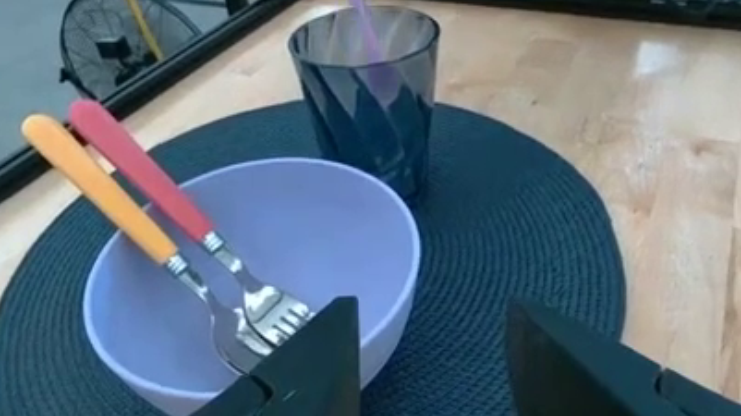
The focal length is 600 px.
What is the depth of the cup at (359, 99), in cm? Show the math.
Real span ~ 7.7 cm
Opposite edges: (303, 95), (434, 105)
Span in the image = sqrt((434 - 303)**2 + (105 - 95)**2) = 131 px
Distance from the camera = focal length * real span / span in the image = 600 * 7.7 / 131 = 35.3 cm
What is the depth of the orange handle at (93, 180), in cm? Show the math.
Real span ~ 9.1 cm
Opposite edges: (29, 116), (170, 258)
Span in the image = sqrt((170 - 29)**2 + (258 - 116)**2) = 200 px
Distance from the camera = focal length * real span / span in the image = 600 * 9.1 / 200 = 27.3 cm
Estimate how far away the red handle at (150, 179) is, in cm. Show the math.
Real span ~ 9.1 cm
Opposite edges: (74, 103), (205, 233)
Span in the image = sqrt((205 - 74)**2 + (233 - 103)**2) = 185 px
Distance from the camera = focal length * real span / span in the image = 600 * 9.1 / 185 = 29.5 cm
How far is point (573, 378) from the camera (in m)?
0.077
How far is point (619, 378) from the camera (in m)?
0.072
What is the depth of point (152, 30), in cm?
162.6
